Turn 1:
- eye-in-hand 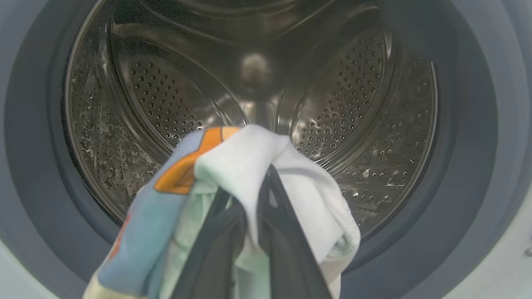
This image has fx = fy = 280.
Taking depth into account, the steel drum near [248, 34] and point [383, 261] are 34.8cm apart.
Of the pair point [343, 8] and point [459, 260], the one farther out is point [343, 8].
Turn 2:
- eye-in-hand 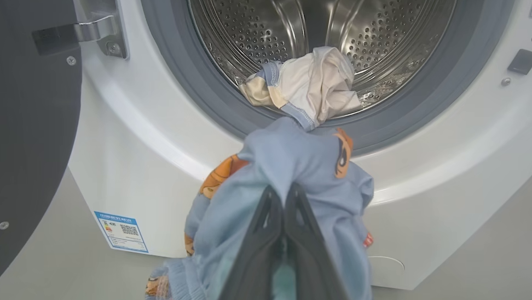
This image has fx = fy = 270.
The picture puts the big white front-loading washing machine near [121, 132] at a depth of 32.6cm.
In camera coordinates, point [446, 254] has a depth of 40.9cm.
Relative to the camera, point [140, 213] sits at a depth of 41.8cm.
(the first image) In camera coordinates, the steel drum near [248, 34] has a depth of 42.3cm.
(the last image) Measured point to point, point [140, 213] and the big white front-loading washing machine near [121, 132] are 15.0cm apart.
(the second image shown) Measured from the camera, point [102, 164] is 36.2cm away.
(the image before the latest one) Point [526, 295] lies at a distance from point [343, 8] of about 38.1cm.
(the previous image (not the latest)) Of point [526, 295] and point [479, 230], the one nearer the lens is point [479, 230].
